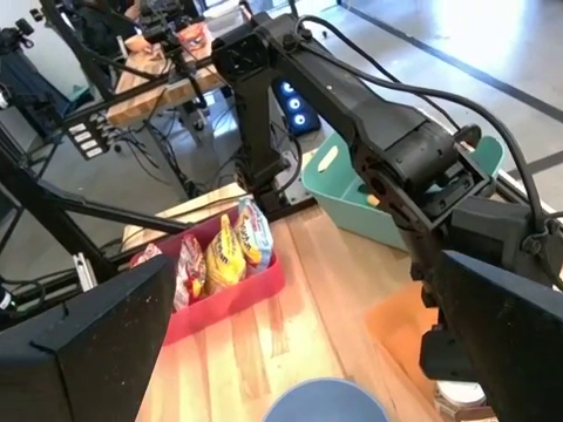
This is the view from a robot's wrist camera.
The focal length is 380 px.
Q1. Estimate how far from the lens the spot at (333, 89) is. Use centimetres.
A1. 35.6 centimetres

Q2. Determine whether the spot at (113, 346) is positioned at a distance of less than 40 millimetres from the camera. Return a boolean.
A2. false

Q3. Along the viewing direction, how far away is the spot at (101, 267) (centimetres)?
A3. 74.4 centimetres

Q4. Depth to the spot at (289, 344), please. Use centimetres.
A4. 55.9 centimetres

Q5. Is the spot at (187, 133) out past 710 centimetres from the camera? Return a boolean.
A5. false

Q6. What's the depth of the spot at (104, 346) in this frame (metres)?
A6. 0.072 metres

